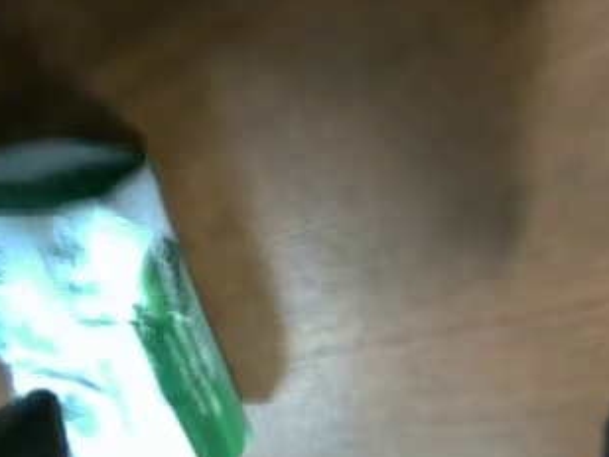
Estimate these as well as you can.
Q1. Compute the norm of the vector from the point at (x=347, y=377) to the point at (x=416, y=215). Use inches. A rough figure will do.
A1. 2 in

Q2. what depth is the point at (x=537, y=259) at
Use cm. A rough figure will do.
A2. 12 cm

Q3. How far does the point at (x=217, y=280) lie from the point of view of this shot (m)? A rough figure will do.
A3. 0.16 m

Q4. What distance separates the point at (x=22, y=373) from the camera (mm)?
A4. 159 mm

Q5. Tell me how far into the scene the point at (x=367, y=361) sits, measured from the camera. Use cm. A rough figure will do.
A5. 15 cm

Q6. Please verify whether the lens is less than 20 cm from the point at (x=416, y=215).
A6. yep

